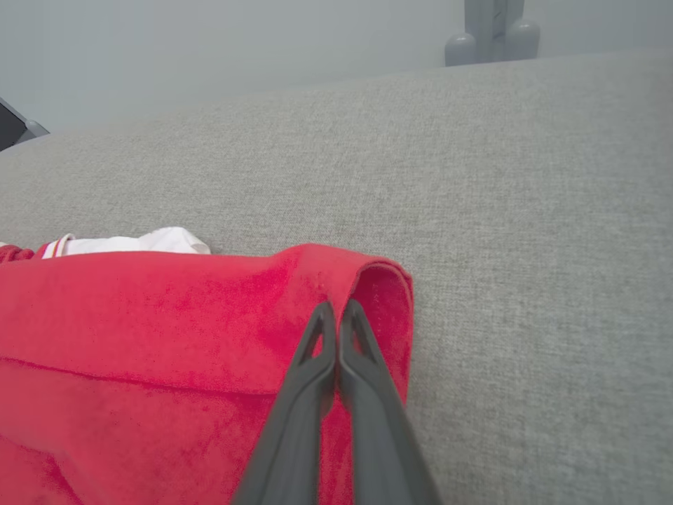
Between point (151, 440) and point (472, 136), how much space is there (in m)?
0.195

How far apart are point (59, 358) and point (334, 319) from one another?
12.4cm

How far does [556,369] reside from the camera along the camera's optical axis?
108 mm

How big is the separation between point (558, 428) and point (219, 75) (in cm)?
66.5

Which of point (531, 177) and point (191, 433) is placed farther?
point (531, 177)

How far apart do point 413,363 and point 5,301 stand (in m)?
0.184

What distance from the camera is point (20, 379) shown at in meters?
0.134

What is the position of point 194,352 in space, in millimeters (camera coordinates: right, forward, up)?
(-54, 128, -38)

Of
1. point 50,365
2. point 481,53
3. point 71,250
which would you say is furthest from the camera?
point 481,53

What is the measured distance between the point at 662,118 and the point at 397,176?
122mm

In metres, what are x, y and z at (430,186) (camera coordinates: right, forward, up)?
(0.044, 0.168, 0.031)

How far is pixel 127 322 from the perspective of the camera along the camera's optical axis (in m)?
0.138

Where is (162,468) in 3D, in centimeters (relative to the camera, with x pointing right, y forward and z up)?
(-5.7, 10.6, -7.1)

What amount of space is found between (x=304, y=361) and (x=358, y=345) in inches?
0.60

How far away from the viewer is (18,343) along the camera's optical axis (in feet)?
0.461

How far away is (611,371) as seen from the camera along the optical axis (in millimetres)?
103

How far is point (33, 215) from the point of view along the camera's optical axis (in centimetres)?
27.5

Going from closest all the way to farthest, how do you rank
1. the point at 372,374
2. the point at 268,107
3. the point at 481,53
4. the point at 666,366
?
the point at 372,374 < the point at 666,366 < the point at 268,107 < the point at 481,53

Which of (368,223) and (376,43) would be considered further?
(376,43)

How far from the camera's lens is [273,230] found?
0.179m

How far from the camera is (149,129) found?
0.311 m

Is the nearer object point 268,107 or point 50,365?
point 50,365

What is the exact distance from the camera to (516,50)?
45.9 centimetres
